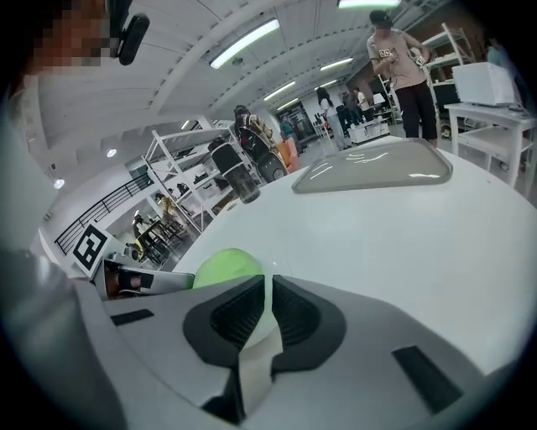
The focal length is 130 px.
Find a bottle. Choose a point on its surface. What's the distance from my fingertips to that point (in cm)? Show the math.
Where the fingertips would meet: pixel (259, 270), depth ≈ 10.7 cm
Bottle: pixel (228, 161), depth ≈ 40.3 cm
Forward = object depth − fingertip depth = 40.3 − 10.7 = 29.6 cm
Right of the fingertips ≈ -12.4 cm
Down from the fingertips ≈ -22.1 cm
Straight-line distance = √(forward² + right² + down²) = √(29.6² + (-12.4)² + (-22.1)²) = 39.0 cm
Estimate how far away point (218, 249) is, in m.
0.311
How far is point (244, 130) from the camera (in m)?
1.309
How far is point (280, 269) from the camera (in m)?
0.171
